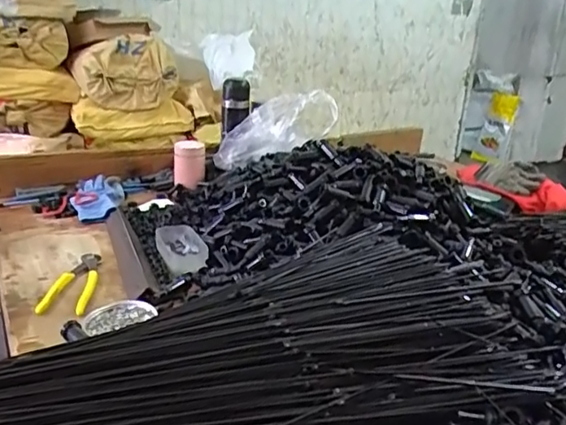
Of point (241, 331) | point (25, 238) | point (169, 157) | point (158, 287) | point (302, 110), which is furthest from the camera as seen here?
point (169, 157)

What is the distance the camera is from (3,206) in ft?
3.442

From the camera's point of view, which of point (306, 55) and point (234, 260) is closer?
point (234, 260)

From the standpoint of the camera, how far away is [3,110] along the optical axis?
2.103 metres

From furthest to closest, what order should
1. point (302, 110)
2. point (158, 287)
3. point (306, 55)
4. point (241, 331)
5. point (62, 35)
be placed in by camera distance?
point (306, 55) → point (62, 35) → point (302, 110) → point (158, 287) → point (241, 331)

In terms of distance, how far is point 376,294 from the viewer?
581mm

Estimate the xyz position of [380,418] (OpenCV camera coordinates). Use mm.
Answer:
(87, 183, 488)

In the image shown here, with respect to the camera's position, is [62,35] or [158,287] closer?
[158,287]

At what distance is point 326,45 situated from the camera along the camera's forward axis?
285.2cm

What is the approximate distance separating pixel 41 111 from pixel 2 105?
13.6cm

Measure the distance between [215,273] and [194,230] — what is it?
0.184m

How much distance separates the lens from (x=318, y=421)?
0.483 m

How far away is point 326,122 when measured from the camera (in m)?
1.075

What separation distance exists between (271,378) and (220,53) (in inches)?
74.33

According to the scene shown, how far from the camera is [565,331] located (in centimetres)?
61.8

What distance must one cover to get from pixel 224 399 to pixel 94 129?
177.4 cm

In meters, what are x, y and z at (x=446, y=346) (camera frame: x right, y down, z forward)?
(0.162, 0.132, 0.543)

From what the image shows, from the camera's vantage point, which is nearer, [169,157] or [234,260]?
[234,260]

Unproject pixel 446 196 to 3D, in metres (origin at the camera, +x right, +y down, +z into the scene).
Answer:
(0.269, -0.026, 0.907)

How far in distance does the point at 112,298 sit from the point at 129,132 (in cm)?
145.6

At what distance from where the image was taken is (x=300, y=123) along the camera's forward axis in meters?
1.081

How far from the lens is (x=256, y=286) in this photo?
605 mm

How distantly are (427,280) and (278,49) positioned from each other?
92.30 inches
